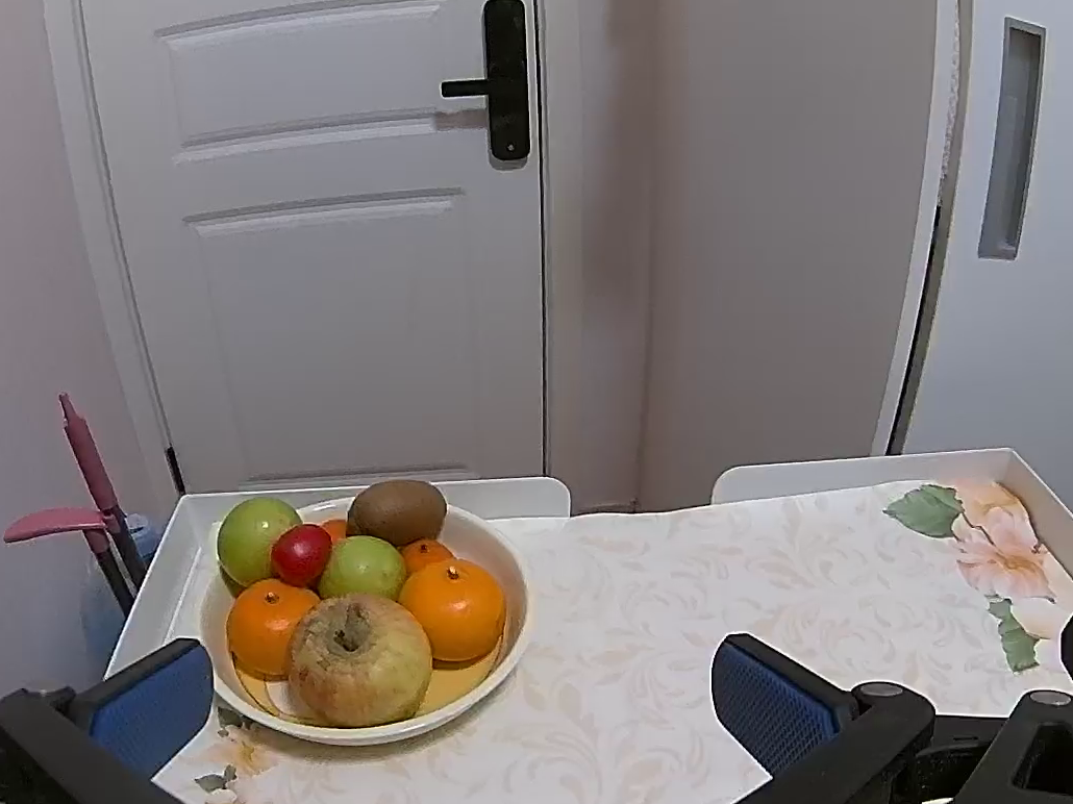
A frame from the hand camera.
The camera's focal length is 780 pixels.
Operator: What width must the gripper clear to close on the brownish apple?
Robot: Somewhere near 7.0 centimetres.
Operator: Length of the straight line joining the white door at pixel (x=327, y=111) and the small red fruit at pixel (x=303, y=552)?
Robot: About 98.2 centimetres apart.
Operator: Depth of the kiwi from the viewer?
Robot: Estimated at 46.4 centimetres.
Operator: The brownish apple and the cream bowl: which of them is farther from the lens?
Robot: the cream bowl
